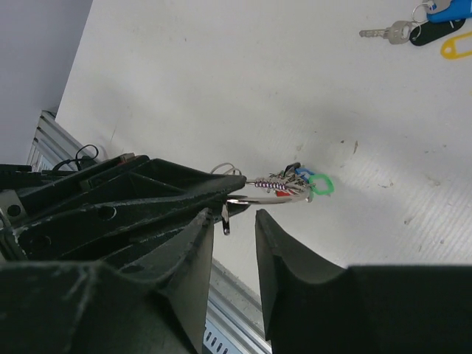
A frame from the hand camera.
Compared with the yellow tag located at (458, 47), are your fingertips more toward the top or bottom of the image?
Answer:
bottom
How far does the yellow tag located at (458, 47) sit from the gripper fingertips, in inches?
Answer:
11.9 inches
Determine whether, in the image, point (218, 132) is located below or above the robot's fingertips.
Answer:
above
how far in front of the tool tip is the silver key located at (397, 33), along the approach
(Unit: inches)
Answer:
9.6 inches
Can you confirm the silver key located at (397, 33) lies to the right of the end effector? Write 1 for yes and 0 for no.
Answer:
1
